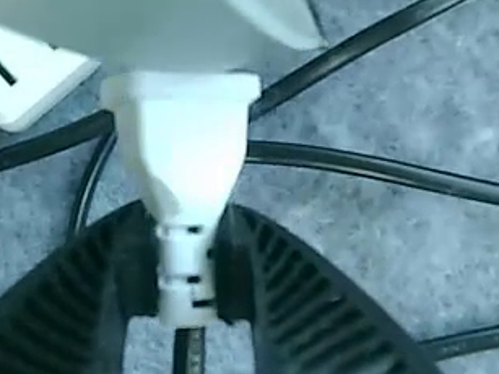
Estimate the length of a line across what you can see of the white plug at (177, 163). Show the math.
Actual size ≈ 4.0 cm
Endpoints: (175, 327), (179, 75)
Size in pixels = √((179 - 175)² + (327 - 75)²) = 252 px
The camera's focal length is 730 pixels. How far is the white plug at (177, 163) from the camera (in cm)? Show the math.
Distance from the camera = focal length · actual size / size in pixels = 730 · 4.0 / 252 = 11.6 cm
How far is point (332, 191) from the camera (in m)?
0.178
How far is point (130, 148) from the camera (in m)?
0.111
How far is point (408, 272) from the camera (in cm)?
17.8
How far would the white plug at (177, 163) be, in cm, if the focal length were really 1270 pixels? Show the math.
Distance from the camera = focal length · actual size / size in pixels = 1270 · 4.0 / 252 = 20.2 cm
